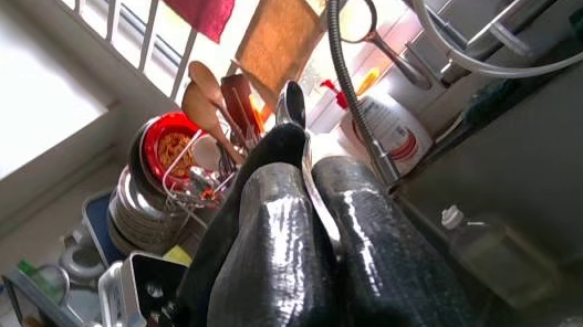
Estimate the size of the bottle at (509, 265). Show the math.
Real span: about 16.0 cm
Opposite edges: (443, 211), (547, 295)
Span in the image = sqrt((547 - 443)^2 + (295 - 211)^2) = 134 px
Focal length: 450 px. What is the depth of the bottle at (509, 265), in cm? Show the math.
Depth = focal length * real span / span in the image = 450 * 16.0 / 134 = 53.7 cm
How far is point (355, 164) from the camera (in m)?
0.088
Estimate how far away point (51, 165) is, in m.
1.096
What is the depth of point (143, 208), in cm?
97.2
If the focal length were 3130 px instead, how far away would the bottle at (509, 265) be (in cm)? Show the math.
Depth = focal length * real span / span in the image = 3130 * 16.0 / 134 = 373.7 cm
